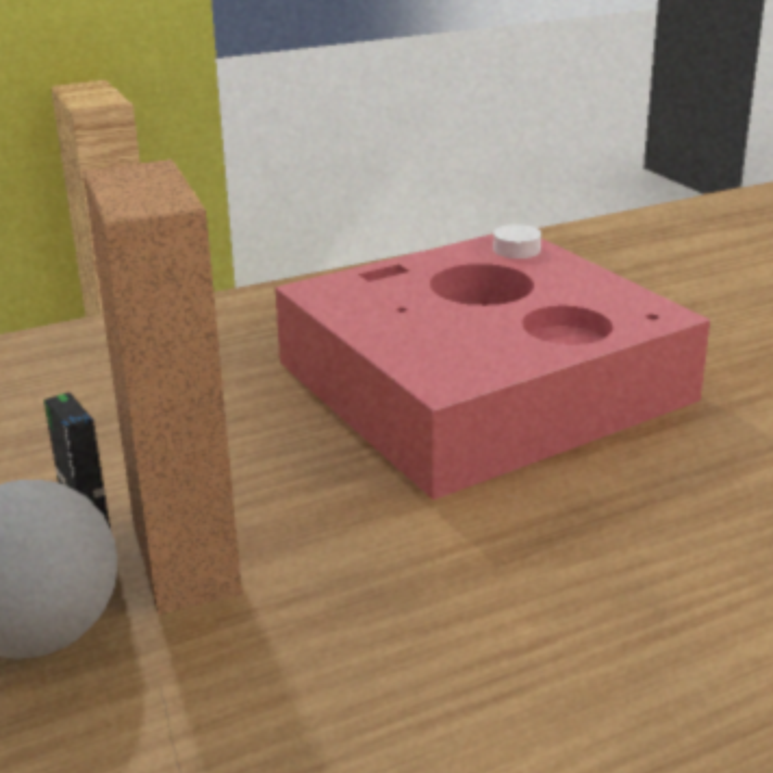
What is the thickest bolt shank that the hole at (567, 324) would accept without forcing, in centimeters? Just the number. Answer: 4.0
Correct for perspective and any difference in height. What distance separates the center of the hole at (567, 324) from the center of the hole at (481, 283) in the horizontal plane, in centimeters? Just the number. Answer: 5.7
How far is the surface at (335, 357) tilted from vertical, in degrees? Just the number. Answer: 0
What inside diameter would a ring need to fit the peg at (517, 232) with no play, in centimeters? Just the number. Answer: 2.4
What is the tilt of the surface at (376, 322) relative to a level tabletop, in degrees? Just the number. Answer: 0
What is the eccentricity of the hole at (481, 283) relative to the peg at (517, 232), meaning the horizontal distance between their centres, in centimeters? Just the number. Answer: 4.8
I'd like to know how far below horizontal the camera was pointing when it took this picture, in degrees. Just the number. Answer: 29
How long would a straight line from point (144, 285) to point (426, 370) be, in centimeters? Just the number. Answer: 15.3
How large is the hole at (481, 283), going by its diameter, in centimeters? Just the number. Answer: 5.0
